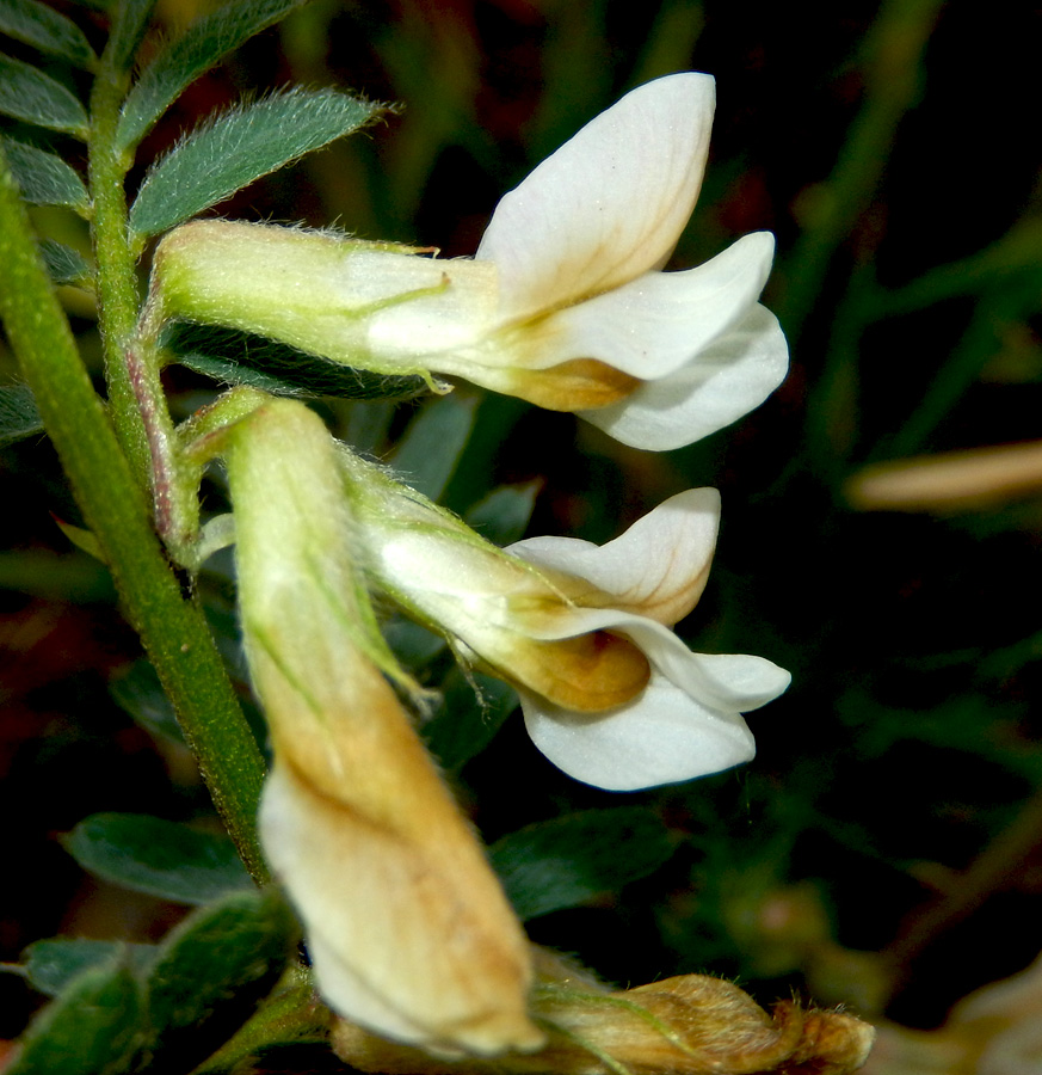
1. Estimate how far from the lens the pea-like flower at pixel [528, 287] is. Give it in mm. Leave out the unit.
62
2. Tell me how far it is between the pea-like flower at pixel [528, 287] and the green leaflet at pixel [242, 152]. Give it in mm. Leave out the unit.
12
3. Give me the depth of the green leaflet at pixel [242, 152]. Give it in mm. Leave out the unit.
67
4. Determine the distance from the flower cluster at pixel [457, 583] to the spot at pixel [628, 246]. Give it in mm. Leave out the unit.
12
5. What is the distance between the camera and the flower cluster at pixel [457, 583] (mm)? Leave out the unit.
63
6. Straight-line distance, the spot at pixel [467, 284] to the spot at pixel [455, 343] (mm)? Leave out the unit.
2
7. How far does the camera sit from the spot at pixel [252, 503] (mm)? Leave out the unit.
58
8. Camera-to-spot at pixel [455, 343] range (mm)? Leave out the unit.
63
